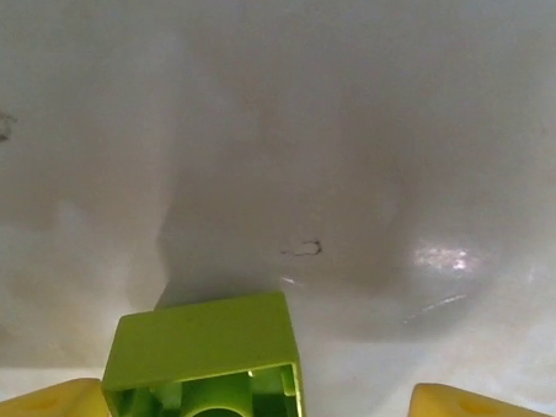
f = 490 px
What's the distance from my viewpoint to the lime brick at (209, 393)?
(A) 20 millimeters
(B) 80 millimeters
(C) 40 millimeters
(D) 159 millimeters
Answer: B
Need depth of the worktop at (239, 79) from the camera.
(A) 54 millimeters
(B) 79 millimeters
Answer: B
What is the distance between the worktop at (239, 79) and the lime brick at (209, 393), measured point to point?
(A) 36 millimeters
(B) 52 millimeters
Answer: B
